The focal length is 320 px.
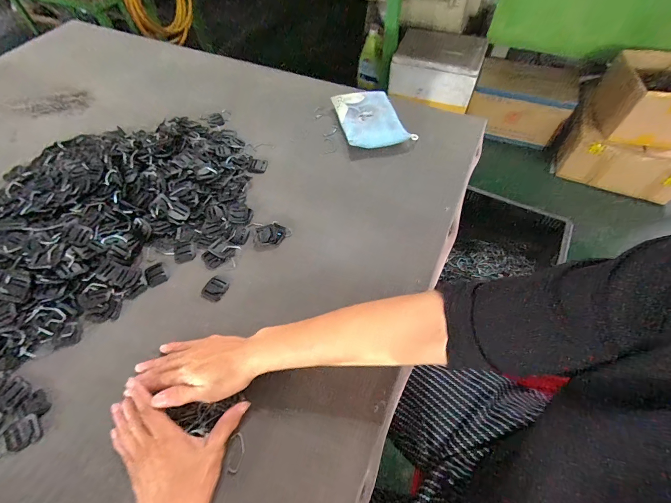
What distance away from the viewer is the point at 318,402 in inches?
14.75

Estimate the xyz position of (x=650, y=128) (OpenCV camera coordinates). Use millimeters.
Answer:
(1192, -465, 1211)

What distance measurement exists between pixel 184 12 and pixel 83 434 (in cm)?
199.2

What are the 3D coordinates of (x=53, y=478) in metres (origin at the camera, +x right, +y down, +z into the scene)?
(-0.300, 0.241, 0.340)

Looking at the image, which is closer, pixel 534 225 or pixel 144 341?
pixel 144 341

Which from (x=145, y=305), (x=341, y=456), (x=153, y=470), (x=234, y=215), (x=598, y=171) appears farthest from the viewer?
(x=598, y=171)

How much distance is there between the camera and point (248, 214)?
1.728 feet

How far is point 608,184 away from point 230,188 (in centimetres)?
151.2

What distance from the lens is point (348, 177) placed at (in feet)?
1.933

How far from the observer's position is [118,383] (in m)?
0.392

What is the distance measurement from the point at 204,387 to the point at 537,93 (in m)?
1.802

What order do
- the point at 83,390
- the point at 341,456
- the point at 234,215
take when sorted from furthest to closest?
the point at 234,215 > the point at 83,390 > the point at 341,456

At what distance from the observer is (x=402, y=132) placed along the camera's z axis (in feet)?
1.968

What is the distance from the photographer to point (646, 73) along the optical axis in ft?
3.667

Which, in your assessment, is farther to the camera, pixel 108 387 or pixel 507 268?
pixel 507 268

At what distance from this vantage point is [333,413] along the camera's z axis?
0.369 metres

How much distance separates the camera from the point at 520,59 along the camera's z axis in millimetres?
1406

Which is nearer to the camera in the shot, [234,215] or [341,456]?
[341,456]

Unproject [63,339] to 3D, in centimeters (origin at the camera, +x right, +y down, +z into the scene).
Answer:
(-35.5, 11.4, 41.6)

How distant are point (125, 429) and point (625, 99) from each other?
5.419 ft

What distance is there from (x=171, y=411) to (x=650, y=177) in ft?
5.599

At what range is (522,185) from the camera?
142.4 cm

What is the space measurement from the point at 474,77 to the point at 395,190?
1.052 metres
